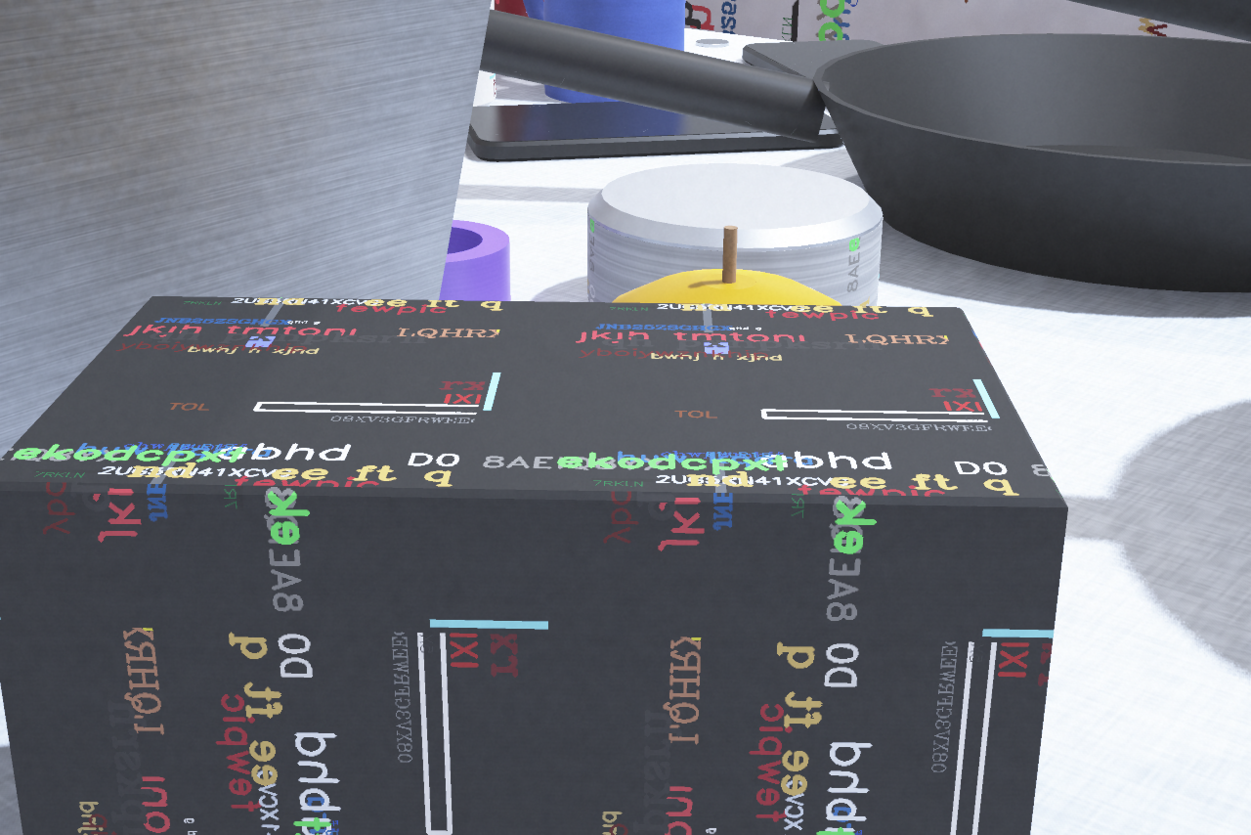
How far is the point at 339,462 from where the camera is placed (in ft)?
0.65

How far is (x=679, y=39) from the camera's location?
78.6cm

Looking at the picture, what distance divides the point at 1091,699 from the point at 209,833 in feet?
0.52

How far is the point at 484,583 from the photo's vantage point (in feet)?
0.64

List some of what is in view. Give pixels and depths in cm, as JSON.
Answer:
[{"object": "phone", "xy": [616, 133], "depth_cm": 68.3}]

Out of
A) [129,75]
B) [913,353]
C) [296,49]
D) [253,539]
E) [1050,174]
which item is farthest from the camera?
[1050,174]

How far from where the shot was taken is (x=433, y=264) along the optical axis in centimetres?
38.0

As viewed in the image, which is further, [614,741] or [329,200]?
[329,200]

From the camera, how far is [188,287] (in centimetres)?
32.1

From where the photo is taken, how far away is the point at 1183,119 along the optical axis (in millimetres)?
683

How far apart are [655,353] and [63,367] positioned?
0.13 meters

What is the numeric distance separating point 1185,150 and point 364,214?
438 mm

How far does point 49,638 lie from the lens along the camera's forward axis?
0.20 m

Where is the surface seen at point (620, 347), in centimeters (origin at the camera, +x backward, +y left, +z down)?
(-23.6, 0.1, -1.0)

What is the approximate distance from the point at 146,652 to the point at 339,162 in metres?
0.16

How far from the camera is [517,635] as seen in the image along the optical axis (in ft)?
0.65

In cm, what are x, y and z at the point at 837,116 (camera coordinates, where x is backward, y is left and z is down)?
(-57.2, -7.2, -10.3)

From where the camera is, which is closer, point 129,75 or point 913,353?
point 913,353
